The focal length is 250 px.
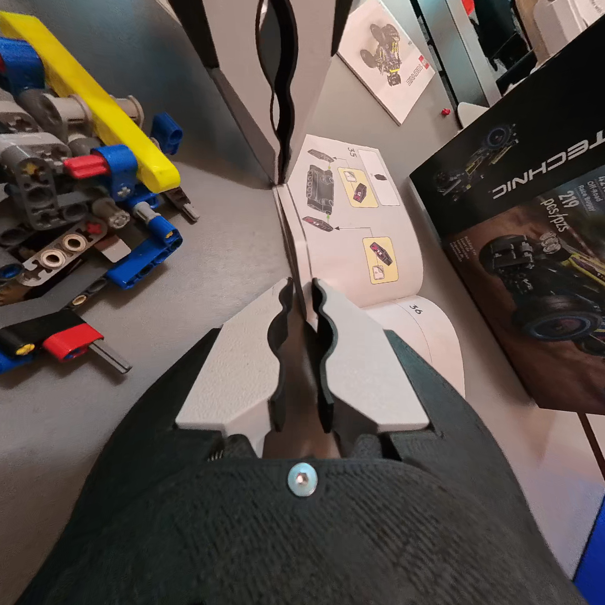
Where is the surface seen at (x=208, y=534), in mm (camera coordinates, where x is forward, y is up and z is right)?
(43, -39, -16)

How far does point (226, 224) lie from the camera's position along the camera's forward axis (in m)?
0.146

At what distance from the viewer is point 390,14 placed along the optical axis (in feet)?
0.931

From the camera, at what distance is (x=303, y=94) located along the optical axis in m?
0.130

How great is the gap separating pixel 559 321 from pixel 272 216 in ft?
0.767

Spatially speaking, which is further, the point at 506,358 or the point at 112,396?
the point at 506,358

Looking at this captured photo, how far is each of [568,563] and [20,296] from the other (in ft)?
1.377

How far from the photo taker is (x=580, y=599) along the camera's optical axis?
4.0 centimetres

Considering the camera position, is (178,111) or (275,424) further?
(178,111)

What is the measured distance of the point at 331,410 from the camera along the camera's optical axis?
2.81 inches

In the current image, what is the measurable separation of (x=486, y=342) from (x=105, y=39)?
1.134ft

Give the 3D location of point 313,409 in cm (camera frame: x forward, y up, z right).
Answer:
(14.5, -6.1, 0.6)

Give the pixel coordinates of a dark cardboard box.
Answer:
(524, 229)

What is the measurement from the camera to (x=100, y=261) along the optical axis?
9.8cm

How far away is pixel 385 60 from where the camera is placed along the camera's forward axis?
0.862 feet

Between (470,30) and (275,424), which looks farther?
(470,30)

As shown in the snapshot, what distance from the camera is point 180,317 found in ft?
0.407

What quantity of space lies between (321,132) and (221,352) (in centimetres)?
19.4
